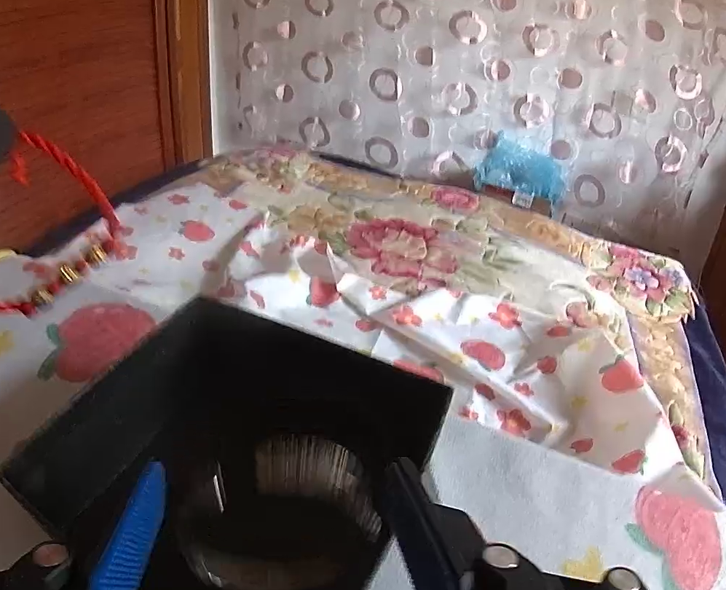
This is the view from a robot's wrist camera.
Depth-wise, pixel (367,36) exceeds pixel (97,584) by one hundred sixty-six centimetres.
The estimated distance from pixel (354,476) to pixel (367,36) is one hundred ninety-five centimetres.
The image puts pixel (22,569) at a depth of five centimetres.
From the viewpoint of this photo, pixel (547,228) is one hundred sixteen centimetres away.
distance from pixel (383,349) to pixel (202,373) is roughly forty-nine centimetres
